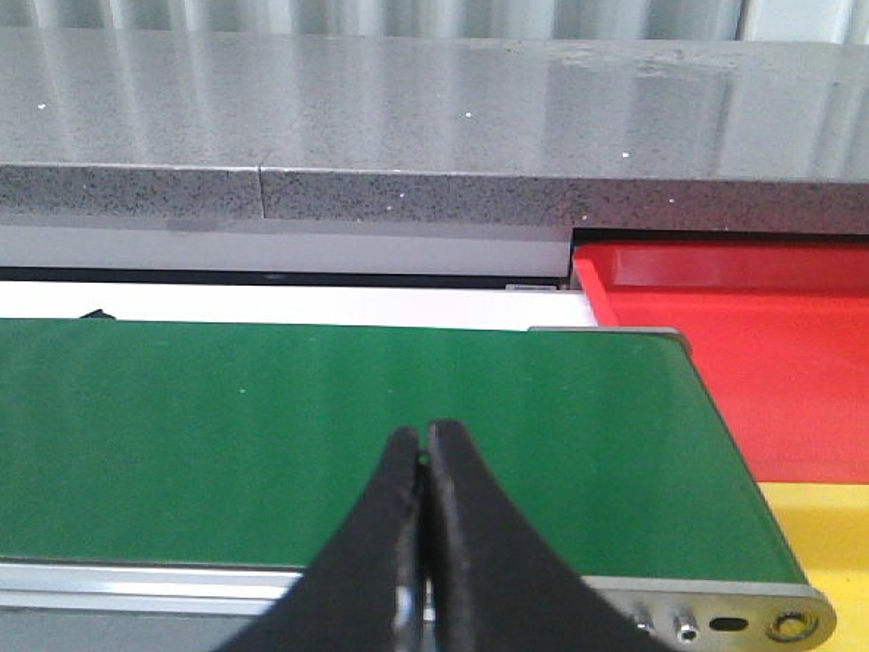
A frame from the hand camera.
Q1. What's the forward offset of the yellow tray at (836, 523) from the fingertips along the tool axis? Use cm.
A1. 15.9 centimeters

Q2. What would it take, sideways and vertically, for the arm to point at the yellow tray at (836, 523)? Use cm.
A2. Right 17.4 centimeters and down 13.5 centimeters

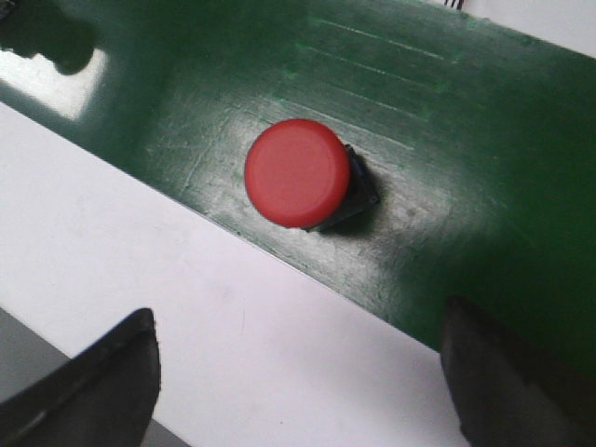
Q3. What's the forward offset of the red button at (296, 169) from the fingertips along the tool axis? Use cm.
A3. 4.9 centimeters

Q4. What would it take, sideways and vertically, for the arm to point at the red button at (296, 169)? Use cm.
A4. Left 0.3 centimeters and up 3.1 centimeters

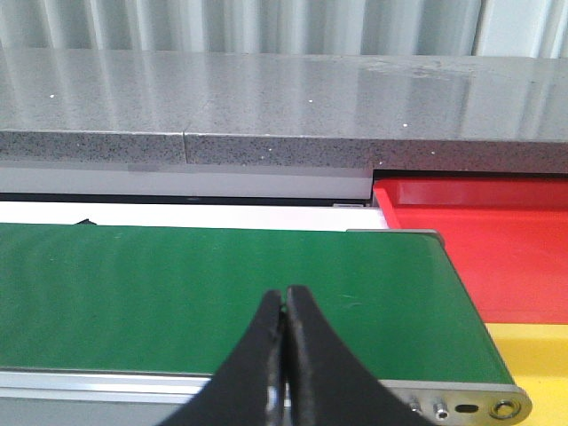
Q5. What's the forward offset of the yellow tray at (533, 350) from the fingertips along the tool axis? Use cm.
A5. 16.0 centimeters

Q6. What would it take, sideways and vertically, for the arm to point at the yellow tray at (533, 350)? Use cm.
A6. Right 17.5 centimeters and down 13.7 centimeters

